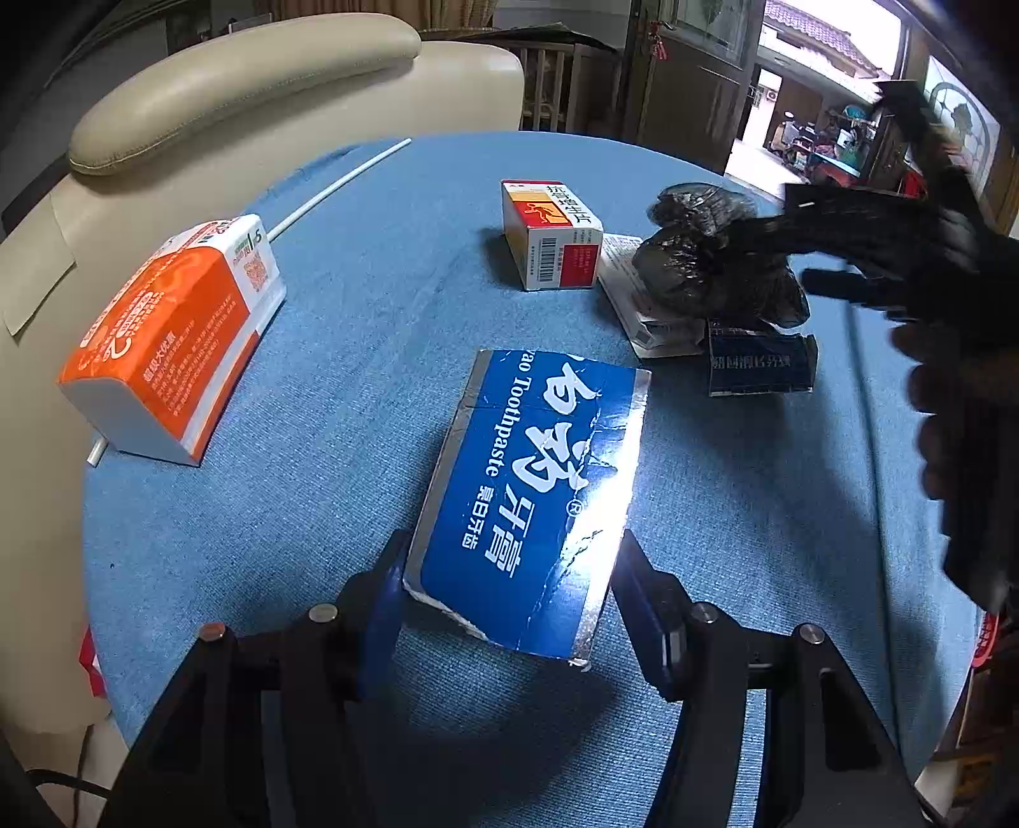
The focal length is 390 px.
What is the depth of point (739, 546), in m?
0.145
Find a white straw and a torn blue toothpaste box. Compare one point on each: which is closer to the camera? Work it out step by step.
White straw: pixel (320, 197), depth ≈ 31.8 cm
Torn blue toothpaste box: pixel (521, 521), depth ≈ 9.5 cm
Comparison: 9.5 < 31.8
Closer to the camera: torn blue toothpaste box
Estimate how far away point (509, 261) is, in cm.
24.9
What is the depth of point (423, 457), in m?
0.163
